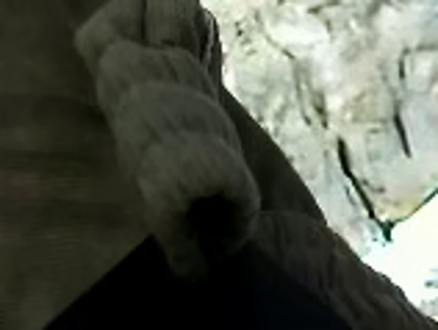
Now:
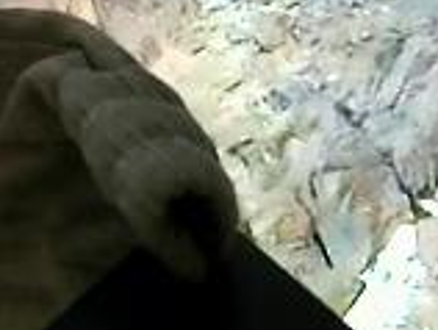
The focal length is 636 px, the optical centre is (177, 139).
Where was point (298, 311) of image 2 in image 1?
on the gripper
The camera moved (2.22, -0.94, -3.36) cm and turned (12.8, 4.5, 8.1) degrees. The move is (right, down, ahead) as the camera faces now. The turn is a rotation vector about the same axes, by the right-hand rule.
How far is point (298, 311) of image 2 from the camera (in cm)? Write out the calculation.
In image 1: it moves with the camera, so can't triangulate
Depth by eye: about 10.9 cm
